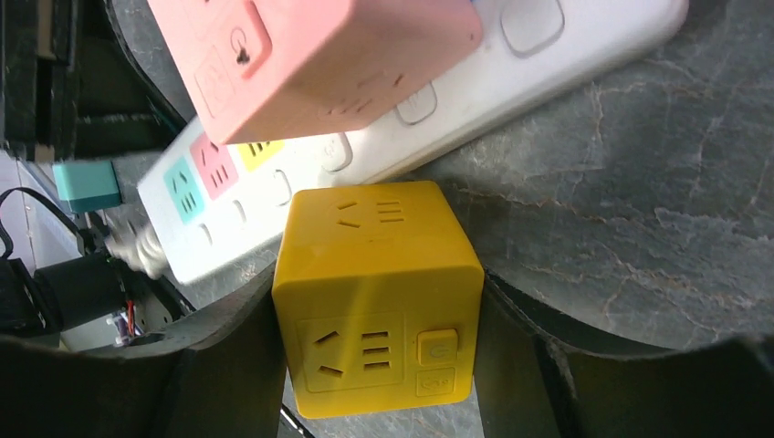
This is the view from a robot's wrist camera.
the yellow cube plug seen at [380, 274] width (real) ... 6 centimetres
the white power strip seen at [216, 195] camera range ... 22 centimetres
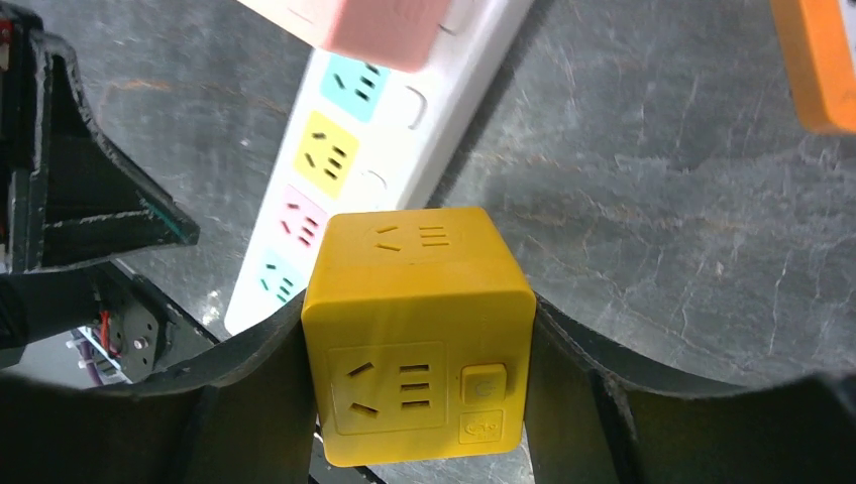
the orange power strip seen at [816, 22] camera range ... 13 centimetres
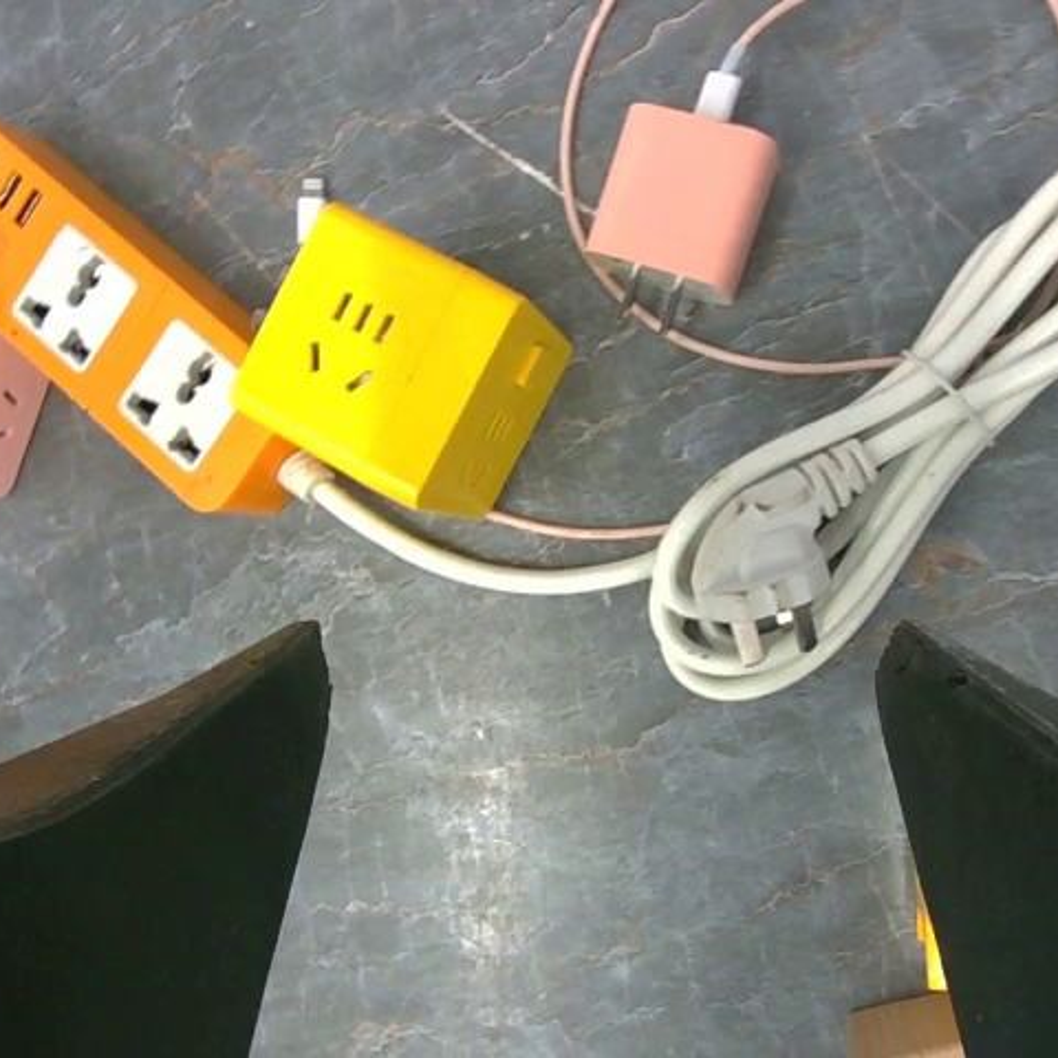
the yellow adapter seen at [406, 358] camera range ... 23 centimetres
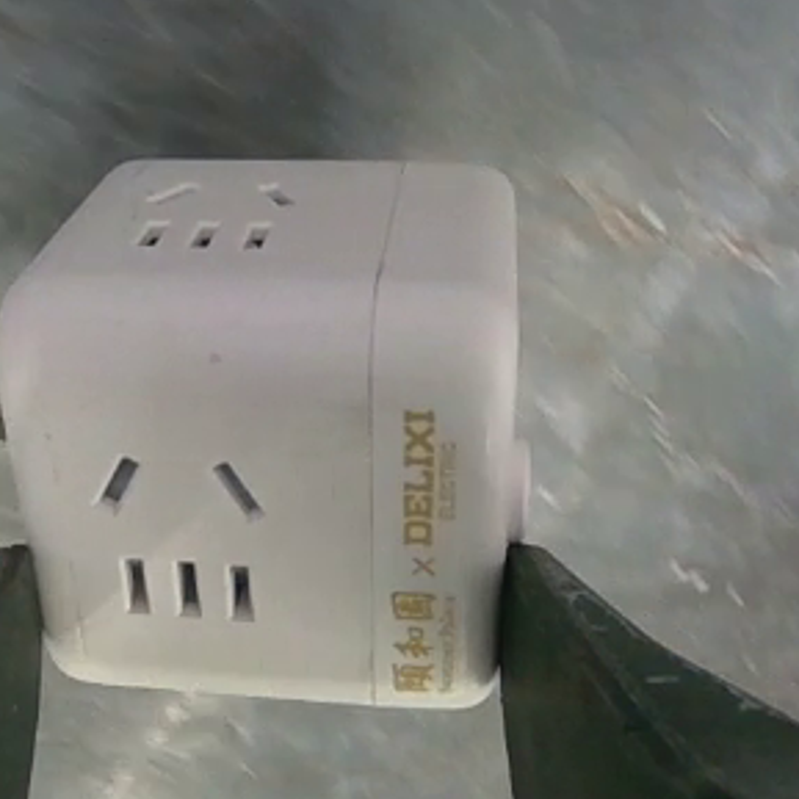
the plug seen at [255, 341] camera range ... 13 centimetres
